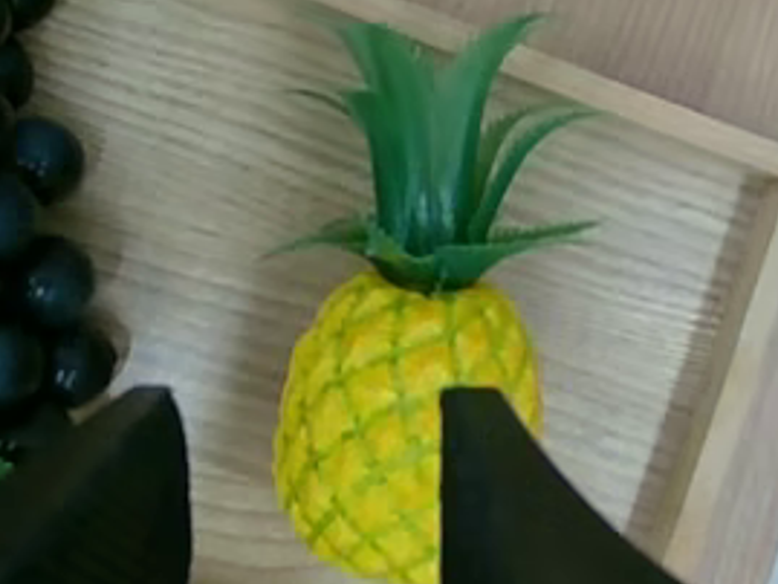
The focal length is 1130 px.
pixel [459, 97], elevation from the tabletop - 5 cm.
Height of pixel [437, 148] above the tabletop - 5 cm.
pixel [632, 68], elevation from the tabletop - 0 cm.
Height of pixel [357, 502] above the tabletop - 6 cm.
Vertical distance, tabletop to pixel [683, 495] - 2 cm.
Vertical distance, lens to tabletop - 29 cm.
